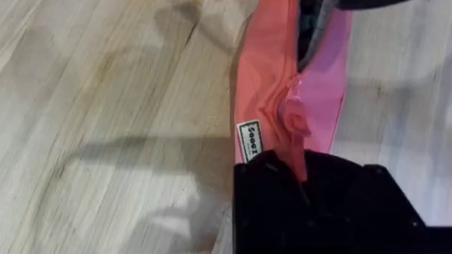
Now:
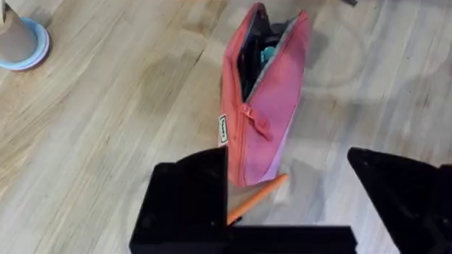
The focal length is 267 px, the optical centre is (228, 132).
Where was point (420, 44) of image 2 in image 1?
out of view
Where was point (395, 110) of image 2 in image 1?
[450, 94]
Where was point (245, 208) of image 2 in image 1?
hidden
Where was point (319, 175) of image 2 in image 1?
hidden
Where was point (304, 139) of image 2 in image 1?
[347, 142]
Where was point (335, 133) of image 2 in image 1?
[384, 130]
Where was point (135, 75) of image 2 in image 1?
[95, 65]
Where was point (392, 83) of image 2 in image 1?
[443, 58]
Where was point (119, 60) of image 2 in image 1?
[66, 41]
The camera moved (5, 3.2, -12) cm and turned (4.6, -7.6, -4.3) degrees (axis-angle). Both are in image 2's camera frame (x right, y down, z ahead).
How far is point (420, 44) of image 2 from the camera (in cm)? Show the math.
Same point in image 1: out of view, so can't triangulate
Estimated depth ~ 42.1 cm
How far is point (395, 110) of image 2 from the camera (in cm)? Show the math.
Same point in image 1: (450, 94)
Lens distortion: small
With the camera's turn undone = (450, 94) rotated by (-4.6, 7.6, 4.3) degrees = (518, 132)
Parallax in x = 518 - 395 = 123 px
Pixels from centre = 518 - 228 = 290 px
Depth = (focal length * move right - pixels from centre * move ahead) / parallax = (267 * 5 - 290 * (-12)) / 123 = (1335 - (-3480)) / 123 = 4815 / 123 = 39.1 cm
